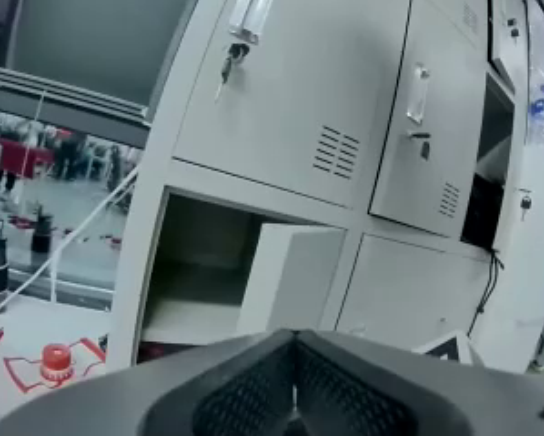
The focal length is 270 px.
The z-distance from the camera to the point at (x=110, y=137) is 0.838 metres.
The z-distance from the camera to the locker bank located at (x=317, y=79) is 0.338 metres.
The z-distance from the camera to the point at (x=523, y=166) is 0.619 metres.
The z-distance from the camera to the point at (x=426, y=39) is 0.404 metres.
The z-distance from the camera to the point at (x=392, y=304) is 0.462 metres.
